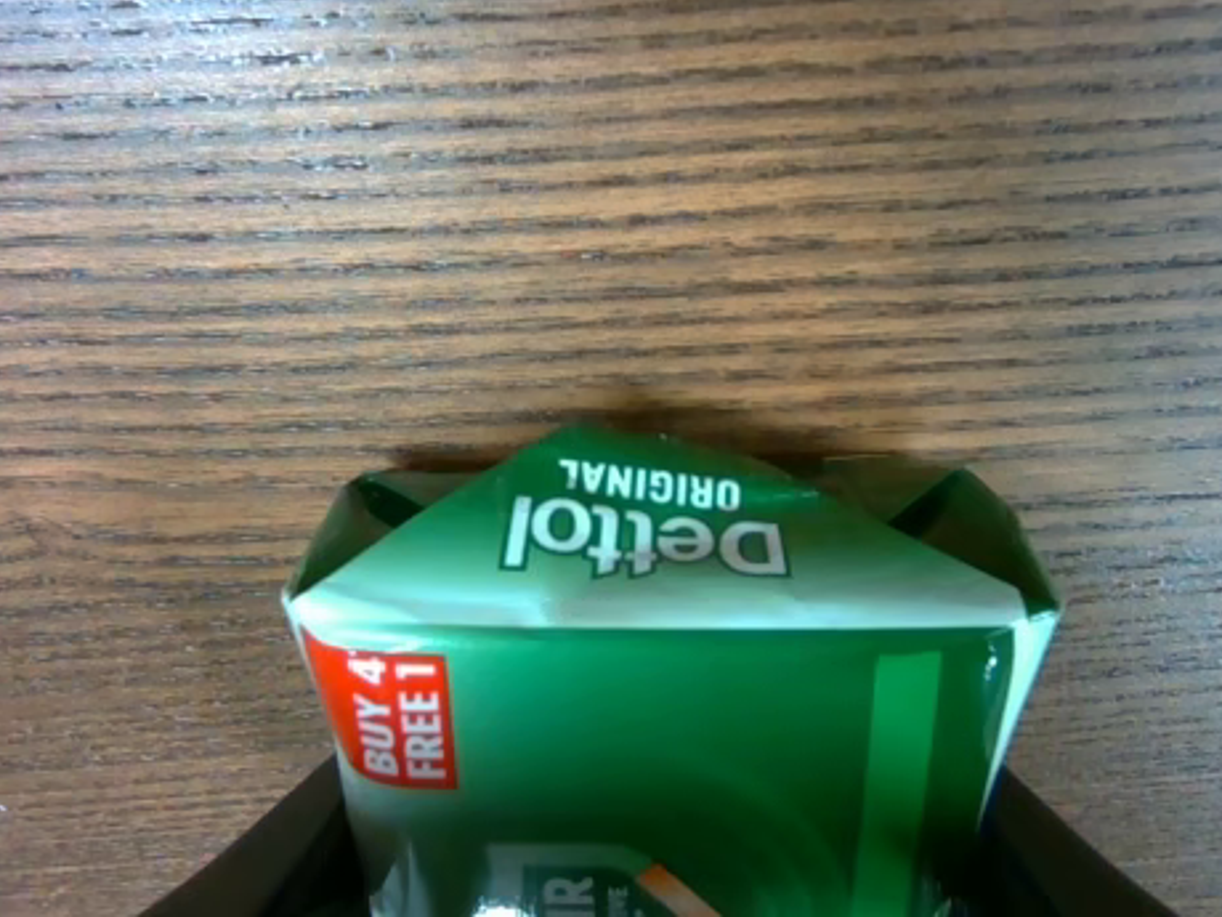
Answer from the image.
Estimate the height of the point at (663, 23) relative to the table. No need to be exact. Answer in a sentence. Relative to the table, the height of the point at (663, 23) is 0 centimeters.
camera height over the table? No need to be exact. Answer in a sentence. The lens's height over the table is 7 centimeters.
